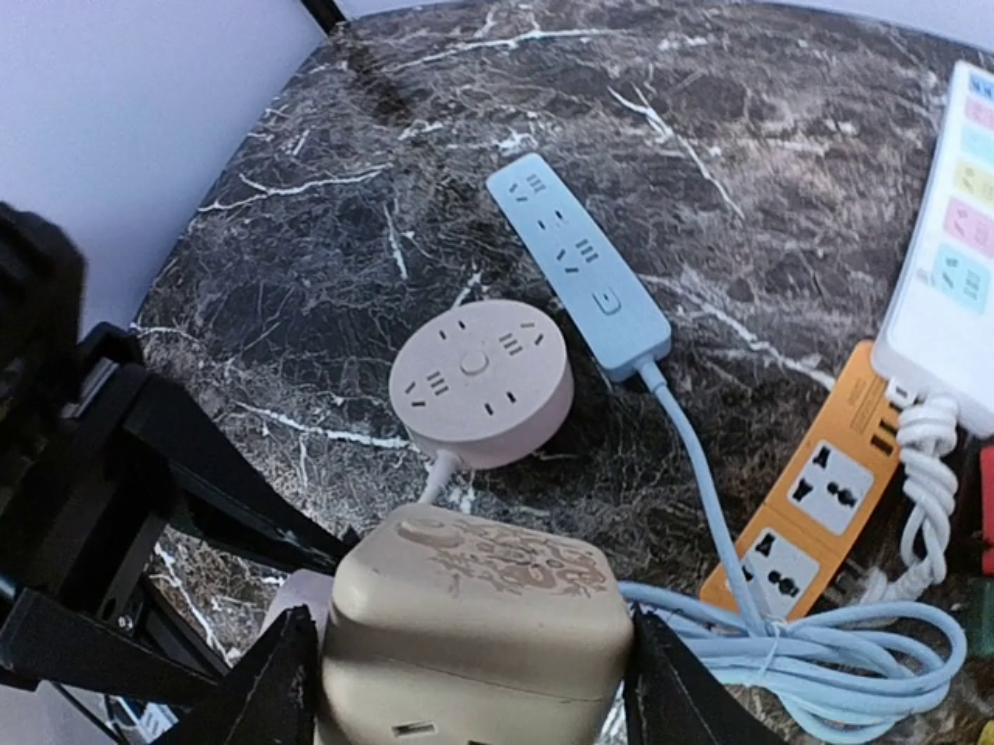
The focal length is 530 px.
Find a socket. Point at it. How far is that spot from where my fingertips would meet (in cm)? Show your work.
Where the fingertips would meet: at (484, 644), depth ≈ 9.4 cm
Socket: at (570, 249), depth ≈ 31.0 cm
Forward = object depth − fingertip depth = 31.0 − 9.4 = 21.6 cm
Right of the fingertips ≈ 5.2 cm
Down from the fingertips ≈ -12.7 cm
Distance = √(forward² + right² + down²) = √(21.6² + 5.2² + (-12.7)²) = 25.6 cm
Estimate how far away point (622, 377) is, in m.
0.28
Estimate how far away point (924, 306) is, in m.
0.19
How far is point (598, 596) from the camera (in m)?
0.10
